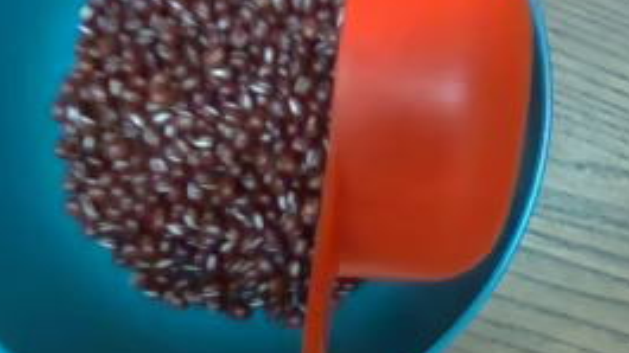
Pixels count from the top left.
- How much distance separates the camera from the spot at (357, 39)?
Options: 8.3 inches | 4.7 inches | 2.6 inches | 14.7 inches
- 4.7 inches
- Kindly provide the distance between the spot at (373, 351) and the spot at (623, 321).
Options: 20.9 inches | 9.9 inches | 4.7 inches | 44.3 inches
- 4.7 inches
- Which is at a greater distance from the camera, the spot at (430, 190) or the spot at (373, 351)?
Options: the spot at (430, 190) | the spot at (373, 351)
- the spot at (373, 351)
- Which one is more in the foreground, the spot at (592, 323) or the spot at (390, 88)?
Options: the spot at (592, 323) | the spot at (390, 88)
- the spot at (390, 88)
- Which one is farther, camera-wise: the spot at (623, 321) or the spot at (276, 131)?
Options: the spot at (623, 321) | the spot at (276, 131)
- the spot at (623, 321)
